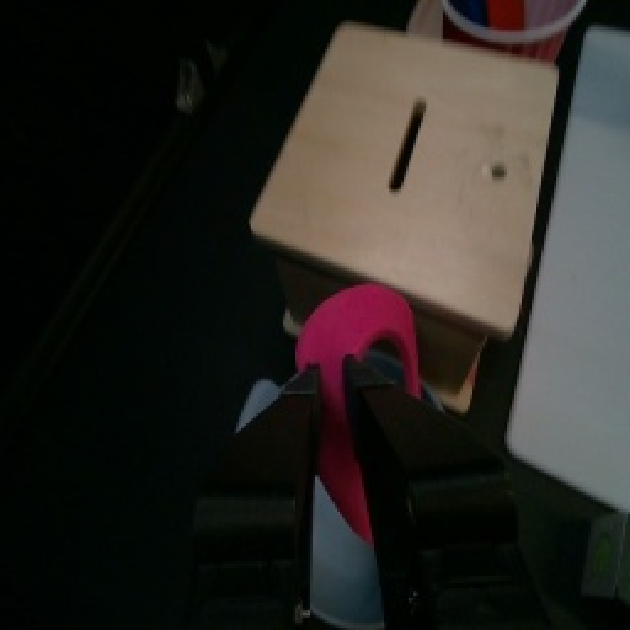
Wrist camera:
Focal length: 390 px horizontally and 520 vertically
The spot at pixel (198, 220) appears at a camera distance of 386 millimetres.
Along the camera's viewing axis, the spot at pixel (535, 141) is 226 millimetres out.
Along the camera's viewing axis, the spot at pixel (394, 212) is 220 millimetres out.
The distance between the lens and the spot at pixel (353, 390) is 120 millimetres.
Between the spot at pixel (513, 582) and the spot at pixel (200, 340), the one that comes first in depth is the spot at pixel (513, 582).
